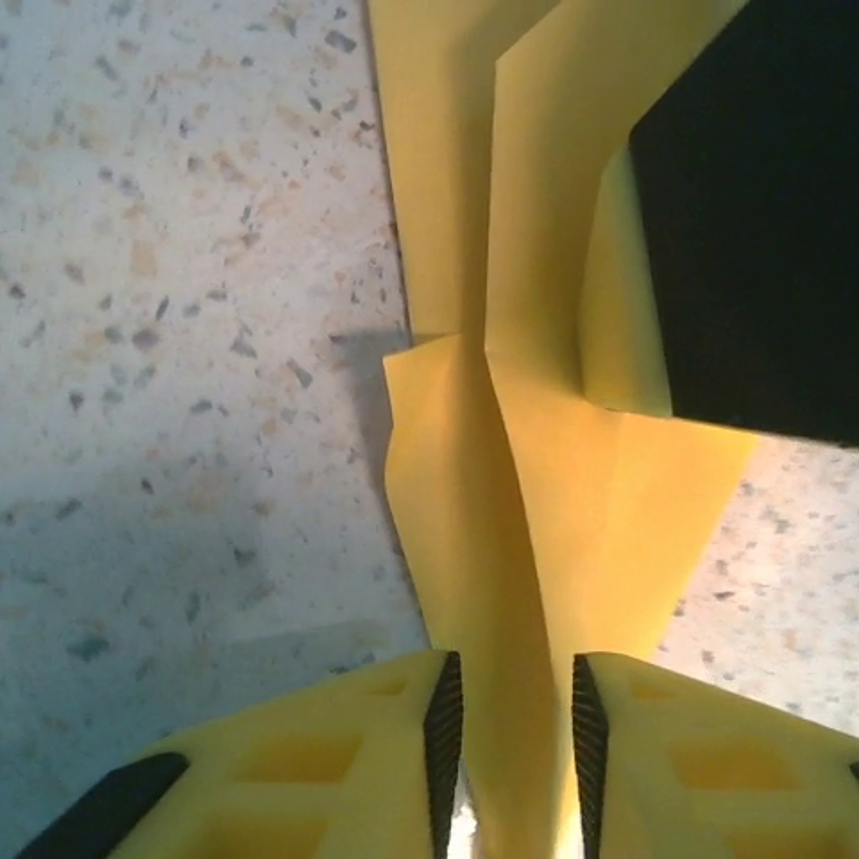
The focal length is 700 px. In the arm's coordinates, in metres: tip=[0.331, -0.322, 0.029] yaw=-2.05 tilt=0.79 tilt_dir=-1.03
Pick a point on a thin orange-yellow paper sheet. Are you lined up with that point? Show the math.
Thin orange-yellow paper sheet: pixel (557, 518)
Spot straight below the gripper: (464, 665)
Error right in the picture ≈ 0.015 m
Error up in the picture ≈ 0.023 m
Picture right, in the arm's axes = (cos(yaw), sin(yaw)) = (cos(-2.05), sin(-2.05)) = (-0.461, -0.887)
Picture up, in the arm's axes = (-sin(yaw), cos(yaw)) = (0.887, -0.461)
Move = error right × picture right + error up × picture up = 0.015 × (-0.461, -0.887) + 0.023 × (0.887, -0.461) = (0.013, -0.024) m
New position = tip + move = (0.331, -0.322) + (0.013, -0.024) = (0.344, -0.346) m
Length of the move = √(0.013² + (-0.024)²) = 0.027 m
Lined up (within 0.02 m)? 0.027 ≥ 0.02, so no
